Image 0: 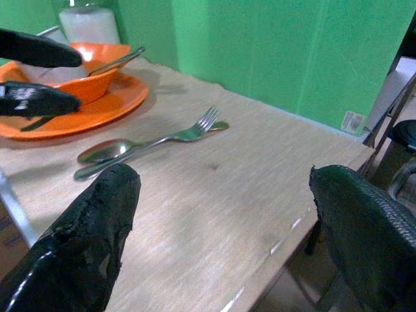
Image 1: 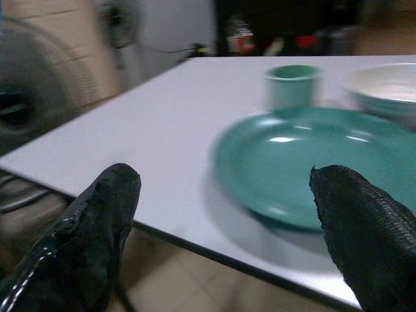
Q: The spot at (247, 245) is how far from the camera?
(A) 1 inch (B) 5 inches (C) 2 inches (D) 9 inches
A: D
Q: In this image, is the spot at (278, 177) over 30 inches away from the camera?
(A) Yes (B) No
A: B
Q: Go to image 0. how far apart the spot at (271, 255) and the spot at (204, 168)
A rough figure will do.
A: 5 inches.
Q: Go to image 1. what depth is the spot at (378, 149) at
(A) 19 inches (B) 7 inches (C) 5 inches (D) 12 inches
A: D
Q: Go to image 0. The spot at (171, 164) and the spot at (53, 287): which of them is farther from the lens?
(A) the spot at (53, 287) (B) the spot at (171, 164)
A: B
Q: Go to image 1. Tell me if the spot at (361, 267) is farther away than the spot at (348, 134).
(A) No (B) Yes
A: A
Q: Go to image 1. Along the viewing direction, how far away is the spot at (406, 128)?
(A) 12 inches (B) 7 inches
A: A
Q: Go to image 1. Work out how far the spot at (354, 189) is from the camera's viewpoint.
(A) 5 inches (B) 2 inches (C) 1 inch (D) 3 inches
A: D
